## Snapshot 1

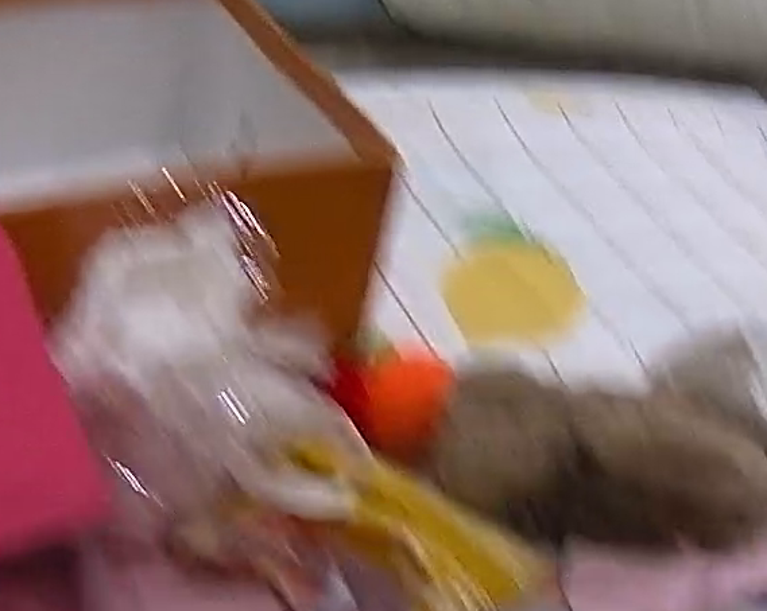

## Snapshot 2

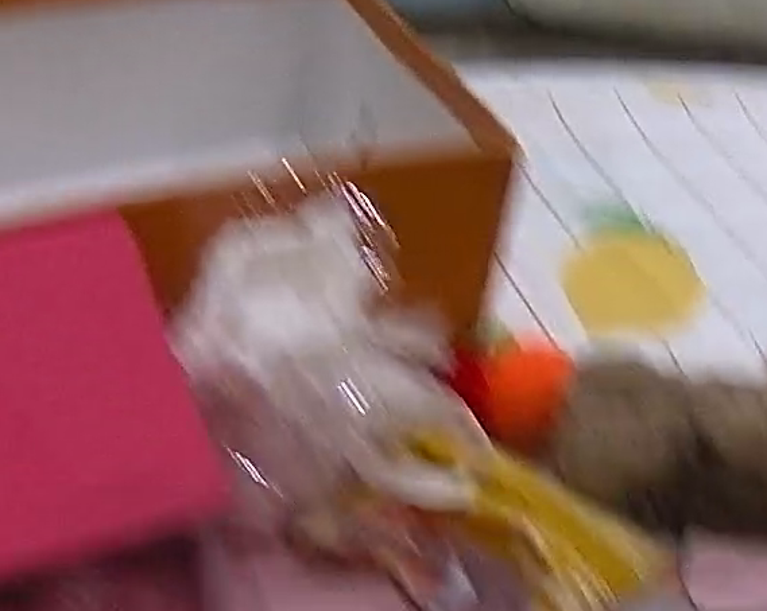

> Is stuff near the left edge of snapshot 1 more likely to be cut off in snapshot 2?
No.
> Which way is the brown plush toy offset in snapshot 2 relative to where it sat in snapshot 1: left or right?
Right.
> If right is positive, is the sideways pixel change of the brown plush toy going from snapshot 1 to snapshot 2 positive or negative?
Positive.
